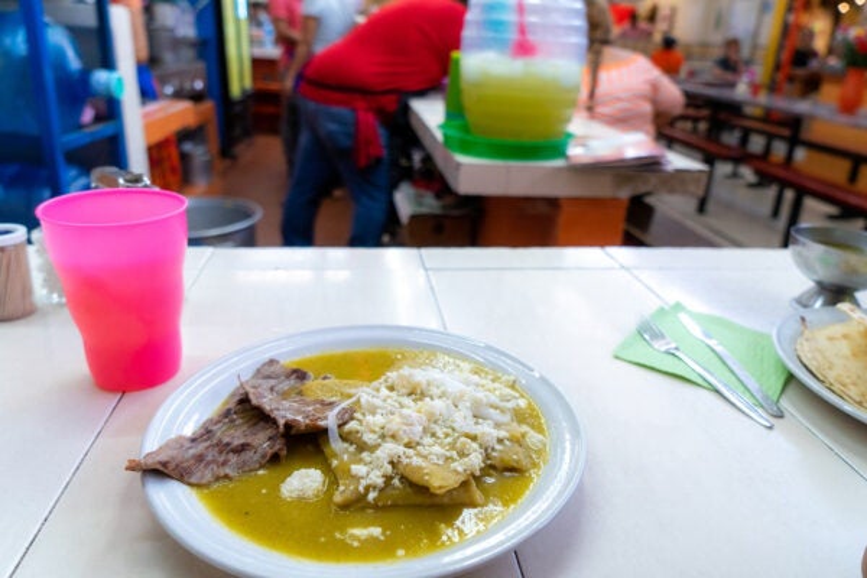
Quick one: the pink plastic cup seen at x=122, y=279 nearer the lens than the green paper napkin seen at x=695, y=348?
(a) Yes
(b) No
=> (a) Yes
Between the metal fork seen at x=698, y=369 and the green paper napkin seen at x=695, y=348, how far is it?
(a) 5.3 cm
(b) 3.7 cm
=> (b) 3.7 cm
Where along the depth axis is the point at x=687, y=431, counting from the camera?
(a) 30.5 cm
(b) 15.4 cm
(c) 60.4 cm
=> (c) 60.4 cm
